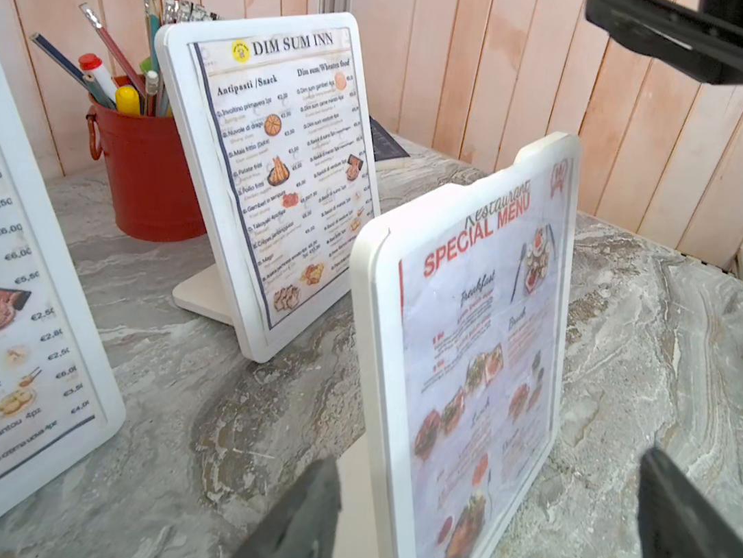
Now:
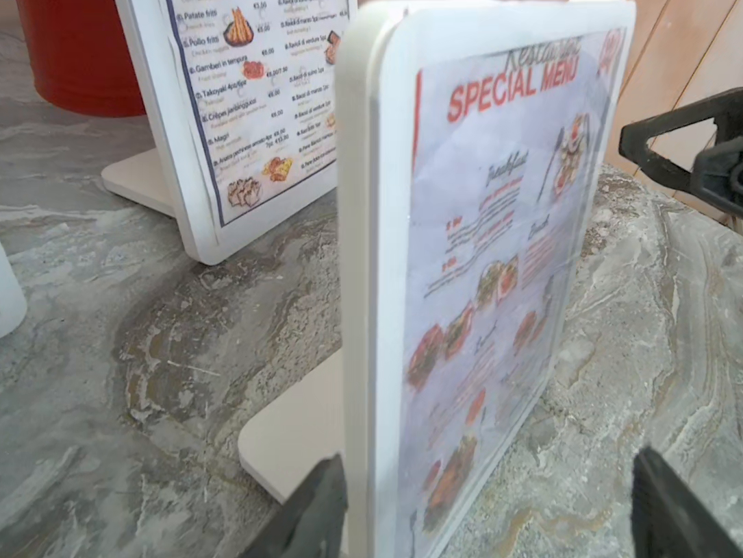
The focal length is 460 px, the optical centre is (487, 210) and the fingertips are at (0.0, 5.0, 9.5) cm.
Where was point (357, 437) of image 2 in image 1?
[383, 500]
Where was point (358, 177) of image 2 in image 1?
[367, 329]
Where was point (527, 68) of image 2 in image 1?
[483, 220]
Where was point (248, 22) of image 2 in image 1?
[285, 165]
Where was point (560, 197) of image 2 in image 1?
[533, 291]
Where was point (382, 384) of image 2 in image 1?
[398, 459]
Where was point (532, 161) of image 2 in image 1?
[500, 275]
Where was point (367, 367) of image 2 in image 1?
[383, 450]
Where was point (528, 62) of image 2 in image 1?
[483, 216]
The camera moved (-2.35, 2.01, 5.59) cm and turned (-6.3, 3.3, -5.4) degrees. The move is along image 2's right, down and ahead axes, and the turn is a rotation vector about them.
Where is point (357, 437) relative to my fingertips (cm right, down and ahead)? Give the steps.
Match in image 1: (383, 500)
Lens distortion: small, but non-square pixels can throw off triangulation
Depth ≈ 11.6 cm
Right of the camera ≈ -3.3 cm
Down from the camera ≈ 5.3 cm
From the fingertips = (right, down, depth) - fingertips = (-3.3, 5.3, 11.6) - (0.0, 5.0, 9.5) = (-3.3, 0.3, 2.1) cm
Between the fingers? no
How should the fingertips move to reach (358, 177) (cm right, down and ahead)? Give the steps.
Match in image 1: (367, 329)
Lens distortion: small, but non-square pixels can throw off triangulation
Depth ≈ 8.9 cm
Right of the camera = (x - centre x) * depth / focal length = (358 - 487) * 8.9 / 460 = -2.5 cm
Down from the camera = (y - centre y) * depth / focal length = (177 - 210) * 8.9 / 460 = -0.6 cm
From the fingertips = (right, down, depth) - fingertips = (-2.5, -0.6, 8.9) - (0.0, 5.0, 9.5) = (-2.5, -5.6, -0.6) cm
Between the fingers? no
